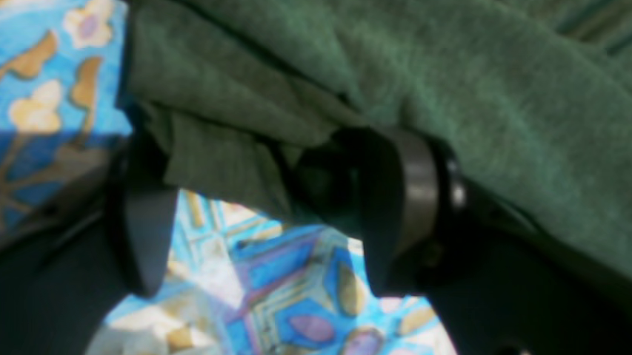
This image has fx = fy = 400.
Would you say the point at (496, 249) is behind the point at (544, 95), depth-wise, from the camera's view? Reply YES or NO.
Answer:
NO.
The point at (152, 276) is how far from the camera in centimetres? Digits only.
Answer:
9.0
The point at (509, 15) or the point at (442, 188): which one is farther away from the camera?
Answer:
point at (509, 15)
